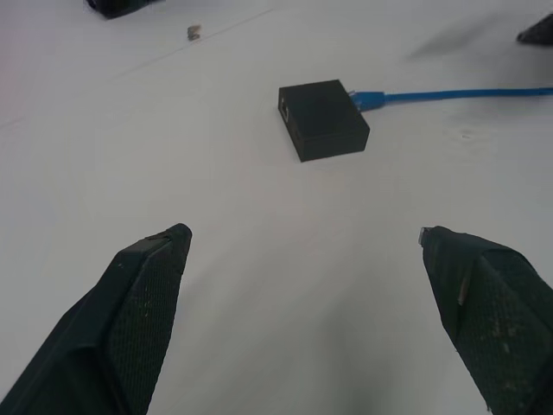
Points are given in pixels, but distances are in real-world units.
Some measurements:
Compute the norm of the vector from the spot at (162, 274) to the spot at (450, 103). 0.253 meters
What's nearer the camera in this picture, the spot at (162, 274) or the spot at (308, 302)? the spot at (162, 274)
Need to know the nearer one: the spot at (339, 174) or the spot at (450, 103). the spot at (339, 174)
What distance is there between the spot at (339, 95) and the spot at (456, 300)? 0.183 meters
Work out how far the spot at (414, 108) is from the camera's viewpoint. 0.251 meters
What's the depth to the spot at (339, 95)? 0.233 meters
